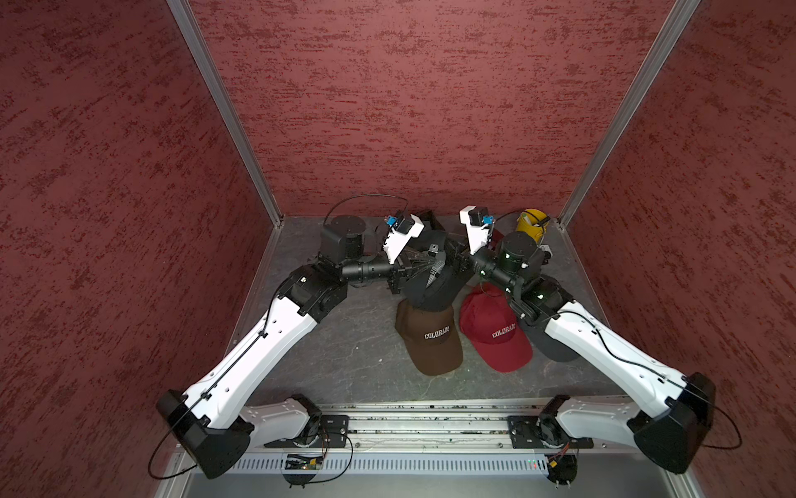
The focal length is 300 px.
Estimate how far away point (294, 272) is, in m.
0.498
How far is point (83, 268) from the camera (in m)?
0.519
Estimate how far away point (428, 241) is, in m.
0.676
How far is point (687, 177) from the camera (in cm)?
72.5
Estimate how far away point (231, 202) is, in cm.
95.3
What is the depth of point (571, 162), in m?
1.065
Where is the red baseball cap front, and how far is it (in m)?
(492, 325), 0.854 m
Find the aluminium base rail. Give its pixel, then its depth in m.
(372, 425), 0.775 m
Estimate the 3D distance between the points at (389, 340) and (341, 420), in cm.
24.2
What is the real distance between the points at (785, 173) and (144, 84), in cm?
125.6
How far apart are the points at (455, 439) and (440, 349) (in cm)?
22.5
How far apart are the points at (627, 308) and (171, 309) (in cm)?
125.6
